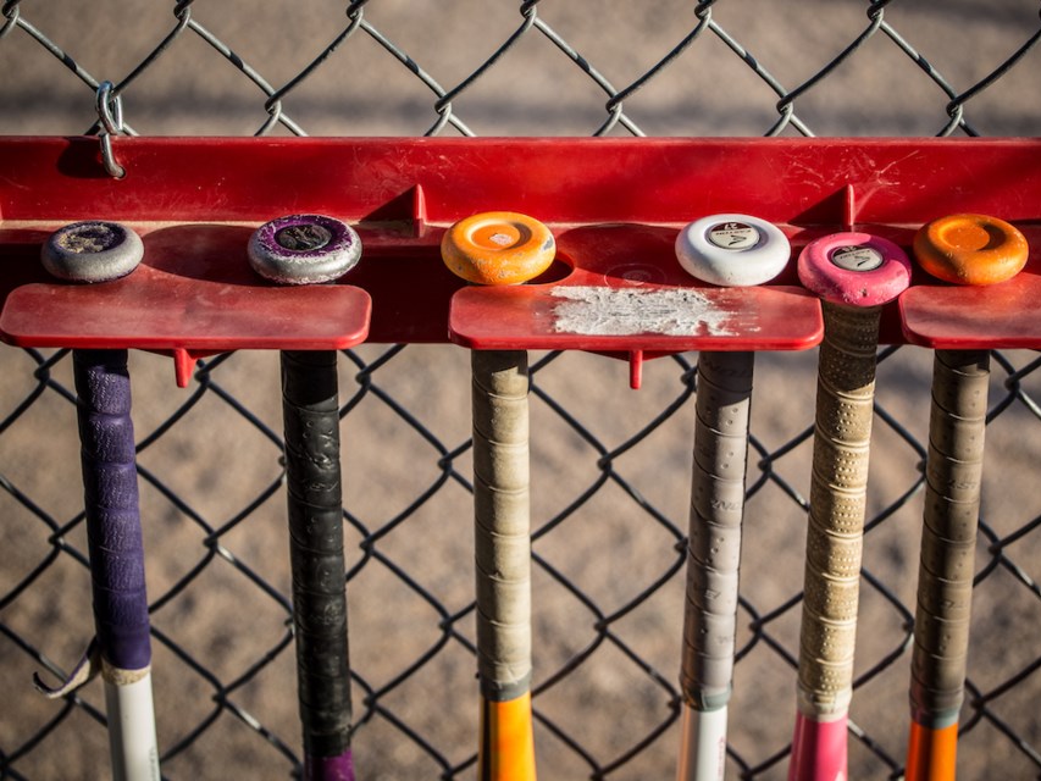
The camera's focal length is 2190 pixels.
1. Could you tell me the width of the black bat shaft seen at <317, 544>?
about 0.021m
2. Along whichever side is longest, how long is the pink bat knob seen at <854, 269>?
about 0.049m
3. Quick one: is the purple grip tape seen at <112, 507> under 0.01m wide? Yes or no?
no
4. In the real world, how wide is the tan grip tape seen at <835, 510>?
about 0.024m
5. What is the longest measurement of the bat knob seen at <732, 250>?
about 0.049m
